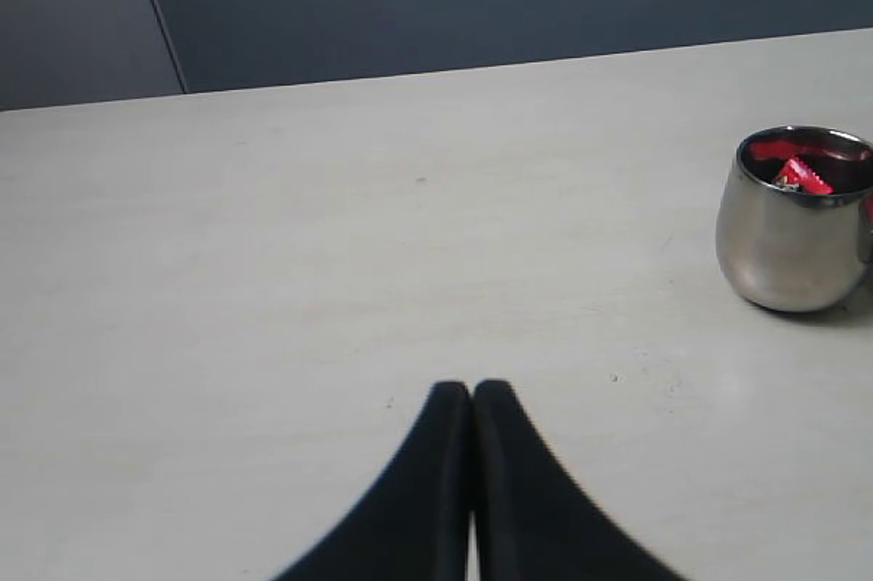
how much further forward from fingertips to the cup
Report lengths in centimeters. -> 23.1 cm
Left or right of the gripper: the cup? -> right
